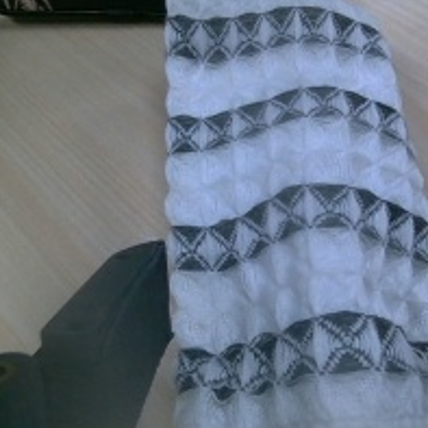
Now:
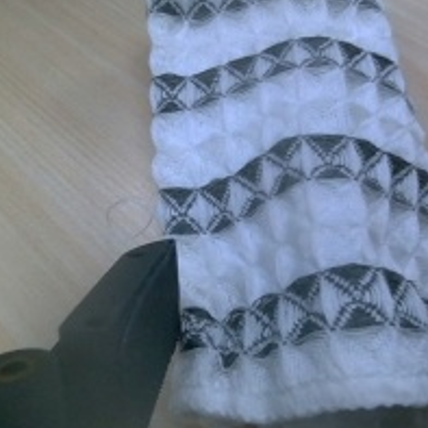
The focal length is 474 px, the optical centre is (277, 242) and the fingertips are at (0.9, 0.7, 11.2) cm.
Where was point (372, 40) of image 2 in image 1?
[377, 88]
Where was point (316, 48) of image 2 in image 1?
[323, 98]
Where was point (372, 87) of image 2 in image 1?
[374, 136]
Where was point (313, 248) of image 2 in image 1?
[310, 294]
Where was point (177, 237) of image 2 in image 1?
[185, 272]
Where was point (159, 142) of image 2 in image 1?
[173, 181]
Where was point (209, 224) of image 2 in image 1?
[216, 262]
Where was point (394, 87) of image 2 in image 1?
[395, 136]
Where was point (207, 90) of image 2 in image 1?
[219, 132]
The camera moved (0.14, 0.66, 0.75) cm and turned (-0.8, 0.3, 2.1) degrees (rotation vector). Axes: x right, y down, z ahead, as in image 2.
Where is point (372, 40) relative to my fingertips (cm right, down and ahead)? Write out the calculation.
Match in image 1: (377, 88)
Lens distortion: small
Without the rotation = (377, 88) rotated by (0.8, -0.3, -2.1) degrees = (369, 77)
Shift in y = 77 - 40 = 37 px
Pixels from centre = 77 - 242 = -165 px
Depth = (focal length * move down - pixels from centre * move ahead) / shift = (474 * 0.66 - (-165) * 0.75) / 37 = (312.84 - (-123.75)) / 37 = 436.59 / 37 = 11.8 cm
Right of the camera = (x - centre x) * depth / focal length = (372 - 277) * 11.8 / 474 = 2.4 cm
Down from the camera = (y - centre y) * depth / focal length = (40 - 242) * 11.8 / 474 = -5.0 cm
Offset = (right, down, depth) - fingertips = (2.4, -5.0, 11.8) - (0.9, 0.7, 11.2) = (1.5, -5.7, 0.6) cm
Between the fingers? no
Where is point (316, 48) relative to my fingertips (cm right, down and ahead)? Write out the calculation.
Match in image 1: (323, 98)
Lens distortion: small
Without the rotation = (323, 98) rotated by (0.8, -0.3, -2.1) degrees = (315, 89)
Shift in y = 89 - 48 = 41 px
Pixels from centre = 89 - 242 = -153 px
Depth = (focal length * move down - pixels from centre * move ahead) / shift = (474 * 0.66 - (-153) * 0.75) / 41 = (312.84 - (-114.75)) / 41 = 427.59 / 41 = 10.4 cm
Right of the camera = (x - centre x) * depth / focal length = (316 - 277) * 10.4 / 474 = 0.9 cm
Down from the camera = (y - centre y) * depth / focal length = (48 - 242) * 10.4 / 474 = -4.3 cm
Offset = (right, down, depth) - fingertips = (0.9, -4.3, 10.4) - (0.9, 0.7, 11.2) = (0.0, -5.0, -0.8) cm
Between the fingers? no
